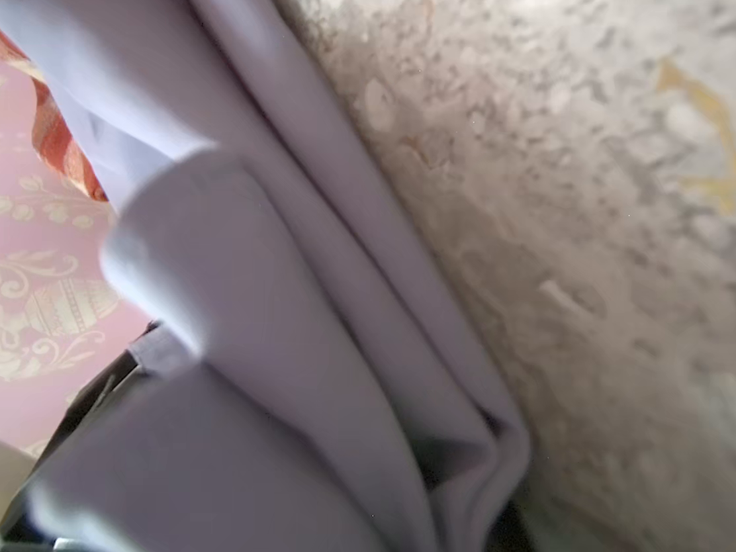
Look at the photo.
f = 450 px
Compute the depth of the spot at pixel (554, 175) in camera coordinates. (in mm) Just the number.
61
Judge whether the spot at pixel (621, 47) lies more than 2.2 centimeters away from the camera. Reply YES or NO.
YES
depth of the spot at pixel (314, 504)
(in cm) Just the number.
7.7
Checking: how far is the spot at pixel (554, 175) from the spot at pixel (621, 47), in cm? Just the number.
1.8
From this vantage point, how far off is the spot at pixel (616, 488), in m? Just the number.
0.071
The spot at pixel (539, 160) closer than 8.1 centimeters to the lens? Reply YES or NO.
YES
